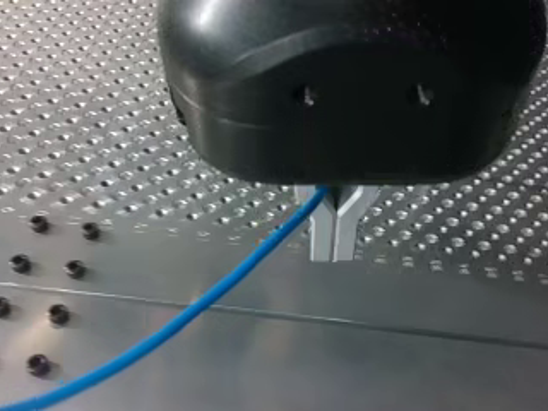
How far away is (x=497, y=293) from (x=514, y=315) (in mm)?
18

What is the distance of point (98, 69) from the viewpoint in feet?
1.471

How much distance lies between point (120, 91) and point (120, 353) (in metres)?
0.236

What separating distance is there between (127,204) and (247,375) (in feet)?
0.467

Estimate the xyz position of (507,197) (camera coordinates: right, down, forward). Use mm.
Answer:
(189, -6, 416)

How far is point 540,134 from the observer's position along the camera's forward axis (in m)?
0.490

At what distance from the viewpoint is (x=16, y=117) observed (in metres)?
0.391

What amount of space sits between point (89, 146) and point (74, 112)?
4.1cm

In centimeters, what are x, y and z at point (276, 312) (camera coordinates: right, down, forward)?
(0.2, 6.3, 30.6)

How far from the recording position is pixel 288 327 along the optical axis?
0.300 meters

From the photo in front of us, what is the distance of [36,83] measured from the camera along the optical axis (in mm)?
425

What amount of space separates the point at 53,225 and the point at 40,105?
125mm

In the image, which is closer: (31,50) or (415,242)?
(415,242)

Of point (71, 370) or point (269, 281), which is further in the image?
point (269, 281)

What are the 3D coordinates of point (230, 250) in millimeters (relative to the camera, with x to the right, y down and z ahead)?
(-28, 29, 333)

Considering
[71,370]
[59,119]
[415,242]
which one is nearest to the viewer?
[71,370]

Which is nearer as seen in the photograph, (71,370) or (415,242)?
(71,370)

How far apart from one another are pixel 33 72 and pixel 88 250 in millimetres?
193

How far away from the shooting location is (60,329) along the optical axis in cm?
27.9

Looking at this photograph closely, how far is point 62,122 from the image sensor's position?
1.295 ft

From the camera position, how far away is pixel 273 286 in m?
0.319

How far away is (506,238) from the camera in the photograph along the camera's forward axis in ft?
1.250

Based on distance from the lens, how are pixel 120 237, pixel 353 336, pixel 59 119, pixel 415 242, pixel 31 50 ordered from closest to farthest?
pixel 353 336 → pixel 120 237 → pixel 415 242 → pixel 59 119 → pixel 31 50
